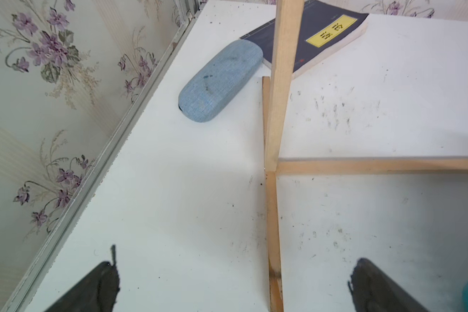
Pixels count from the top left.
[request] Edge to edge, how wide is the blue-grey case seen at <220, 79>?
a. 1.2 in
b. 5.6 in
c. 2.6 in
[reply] c.
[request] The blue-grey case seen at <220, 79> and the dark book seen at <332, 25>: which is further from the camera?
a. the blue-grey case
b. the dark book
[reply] b.
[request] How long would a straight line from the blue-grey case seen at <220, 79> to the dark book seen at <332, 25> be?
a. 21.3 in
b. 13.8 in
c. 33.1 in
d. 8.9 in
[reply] d.
